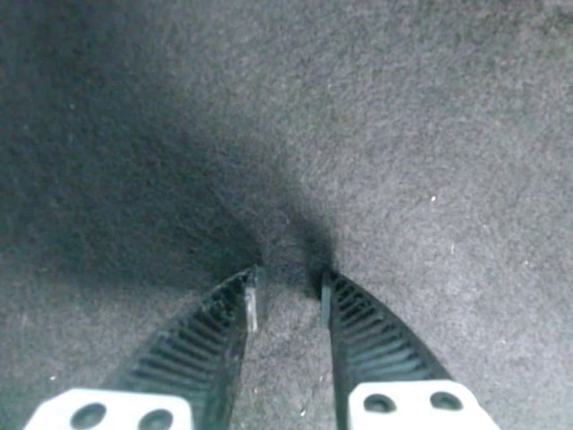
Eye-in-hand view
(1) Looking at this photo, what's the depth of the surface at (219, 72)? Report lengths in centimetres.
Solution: about 10.9 centimetres
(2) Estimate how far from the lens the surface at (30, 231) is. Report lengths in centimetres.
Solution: about 11.8 centimetres
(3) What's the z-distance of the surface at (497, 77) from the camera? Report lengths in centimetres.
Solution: about 11.1 centimetres
